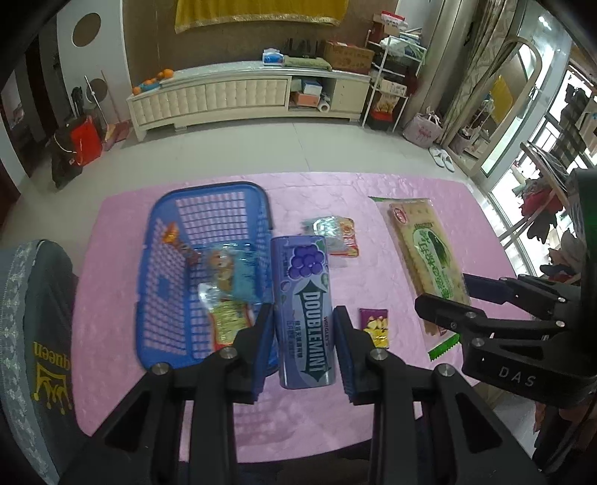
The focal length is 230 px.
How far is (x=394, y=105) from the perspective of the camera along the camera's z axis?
1.401 m

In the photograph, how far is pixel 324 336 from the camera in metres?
0.105

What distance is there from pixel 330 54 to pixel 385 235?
1.460 m

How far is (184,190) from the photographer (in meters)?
0.304

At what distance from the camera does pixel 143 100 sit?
3.181ft

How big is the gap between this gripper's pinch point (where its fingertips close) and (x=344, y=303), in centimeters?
26.4

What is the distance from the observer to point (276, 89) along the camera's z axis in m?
1.228

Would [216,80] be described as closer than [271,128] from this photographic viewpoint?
Yes

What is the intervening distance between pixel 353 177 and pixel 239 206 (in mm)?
328

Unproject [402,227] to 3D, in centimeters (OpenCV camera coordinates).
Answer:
(7.5, -1.7, 16.0)

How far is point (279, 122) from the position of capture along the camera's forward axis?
143.4 centimetres

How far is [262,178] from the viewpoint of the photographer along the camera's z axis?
509 mm

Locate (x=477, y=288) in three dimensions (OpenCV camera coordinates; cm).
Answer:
(14.5, 3.2, 14.7)

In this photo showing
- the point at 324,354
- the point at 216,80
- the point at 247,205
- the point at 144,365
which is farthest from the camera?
the point at 216,80

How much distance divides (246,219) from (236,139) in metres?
1.155

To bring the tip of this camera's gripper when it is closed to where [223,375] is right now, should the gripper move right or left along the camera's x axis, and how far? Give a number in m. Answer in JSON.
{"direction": "left", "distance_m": 0.026}

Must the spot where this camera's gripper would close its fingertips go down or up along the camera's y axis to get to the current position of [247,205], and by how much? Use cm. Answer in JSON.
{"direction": "up", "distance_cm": 10.5}

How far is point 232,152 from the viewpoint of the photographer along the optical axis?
1.203m

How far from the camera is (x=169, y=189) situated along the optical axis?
1.515 ft

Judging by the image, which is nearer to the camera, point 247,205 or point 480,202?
point 247,205

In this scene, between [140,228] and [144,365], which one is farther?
[140,228]

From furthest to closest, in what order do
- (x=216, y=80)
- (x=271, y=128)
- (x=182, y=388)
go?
1. (x=271, y=128)
2. (x=216, y=80)
3. (x=182, y=388)

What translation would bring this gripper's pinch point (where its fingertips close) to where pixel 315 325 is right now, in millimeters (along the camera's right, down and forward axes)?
(7, 1, -25)

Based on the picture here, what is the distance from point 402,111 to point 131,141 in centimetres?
210.9

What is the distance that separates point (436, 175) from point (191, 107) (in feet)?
5.833

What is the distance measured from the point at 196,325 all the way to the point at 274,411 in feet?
0.594

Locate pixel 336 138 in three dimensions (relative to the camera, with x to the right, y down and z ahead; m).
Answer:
(0.229, -0.758, 1.410)
